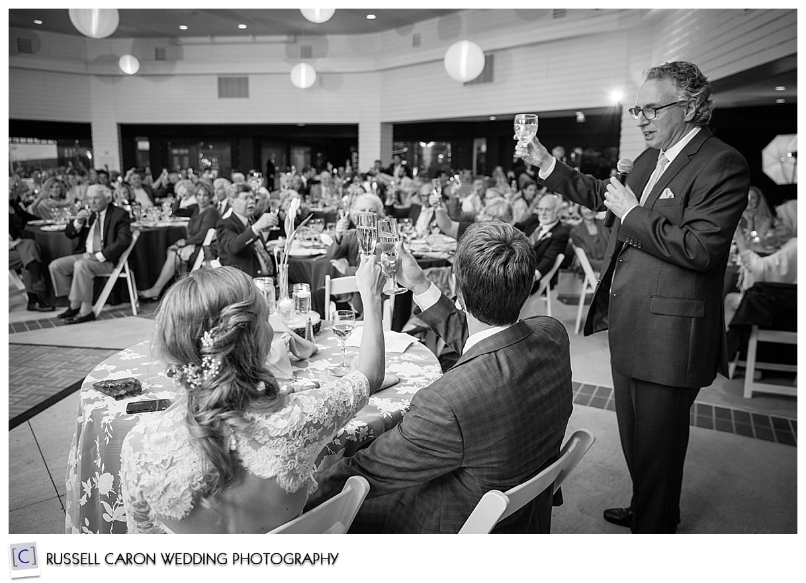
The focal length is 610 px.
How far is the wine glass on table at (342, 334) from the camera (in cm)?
215.6
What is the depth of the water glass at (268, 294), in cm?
260.2
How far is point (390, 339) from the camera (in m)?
2.514
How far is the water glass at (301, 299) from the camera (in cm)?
256.2
